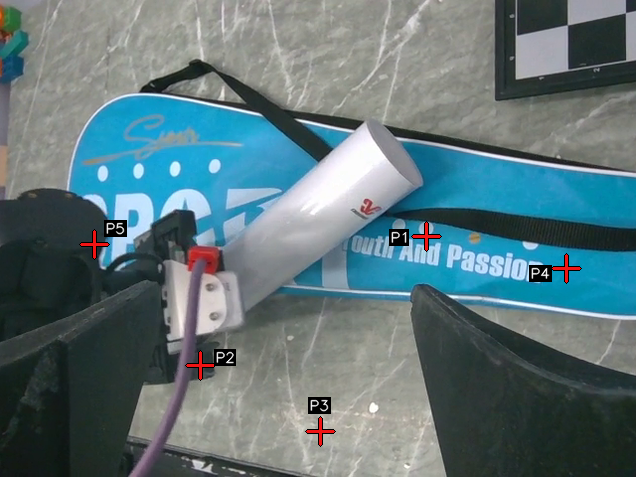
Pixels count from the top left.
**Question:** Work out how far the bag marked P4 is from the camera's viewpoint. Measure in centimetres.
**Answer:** 31.0

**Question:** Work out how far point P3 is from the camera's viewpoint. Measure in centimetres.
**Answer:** 42.3

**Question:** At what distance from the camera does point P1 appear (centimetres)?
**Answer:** 35.5

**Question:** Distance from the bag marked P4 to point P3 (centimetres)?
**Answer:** 26.7

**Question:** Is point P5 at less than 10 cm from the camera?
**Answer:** Nope.

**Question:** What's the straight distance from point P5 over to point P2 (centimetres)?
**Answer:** 13.0

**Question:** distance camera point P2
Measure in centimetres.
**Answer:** 33.1

